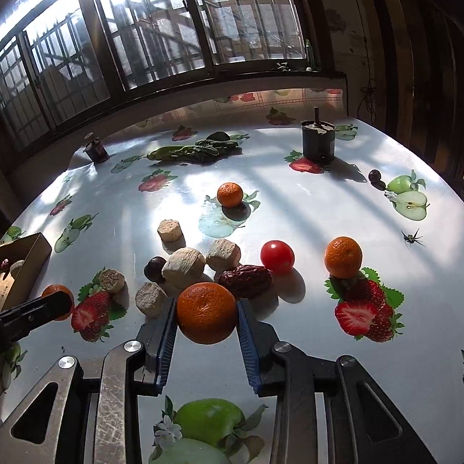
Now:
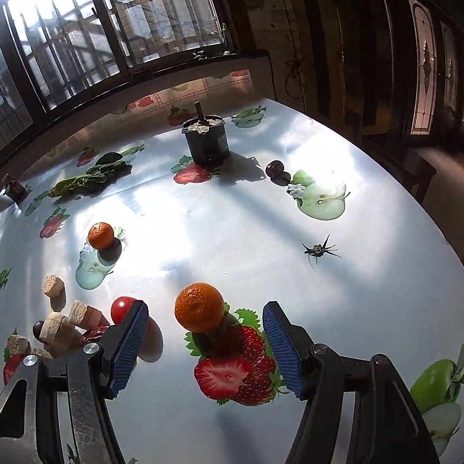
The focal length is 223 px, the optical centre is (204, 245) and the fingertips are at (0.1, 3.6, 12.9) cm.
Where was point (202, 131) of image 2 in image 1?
[320, 132]
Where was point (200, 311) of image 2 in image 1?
[351, 255]
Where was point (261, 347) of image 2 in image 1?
[382, 297]
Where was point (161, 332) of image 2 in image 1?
[303, 278]
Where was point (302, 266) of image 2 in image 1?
[402, 247]
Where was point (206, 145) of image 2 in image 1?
[320, 145]
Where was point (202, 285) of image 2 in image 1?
[349, 238]
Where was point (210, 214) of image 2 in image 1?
[328, 198]
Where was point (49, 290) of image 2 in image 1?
[168, 231]
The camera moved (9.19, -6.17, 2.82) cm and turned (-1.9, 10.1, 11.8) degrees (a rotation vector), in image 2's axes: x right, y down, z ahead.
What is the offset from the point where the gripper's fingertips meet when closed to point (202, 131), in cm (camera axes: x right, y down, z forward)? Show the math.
Same point in image 1: (320, 132)
Lens distortion: too large to triangulate
Estimated depth ~ 27.1 cm
Right of the camera ~ -0.3 cm
Down from the camera ~ -15.3 cm
Offset = (right, down, depth) - fingertips = (-0.3, -15.3, 27.1) - (0.1, 3.6, 12.9) = (-0.4, -18.9, 14.2) cm
Is that point where the fingertips would close? no
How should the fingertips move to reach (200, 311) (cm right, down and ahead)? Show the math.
Same point in image 1: (351, 255)
Lens distortion: too large to triangulate
Estimated depth ~ 14.3 cm
Right of the camera = (x - centre x) * depth / focal length = (200 - 204) * 14.3 / 223 = -0.3 cm
Down from the camera = (y - centre y) * depth / focal length = (311 - 245) * 14.3 / 223 = 4.2 cm
Offset = (right, down, depth) - fingertips = (-0.3, 4.2, 14.3) - (0.1, 3.6, 12.9) = (-0.4, 0.6, 1.4) cm
Is that point where the fingertips would close? maybe
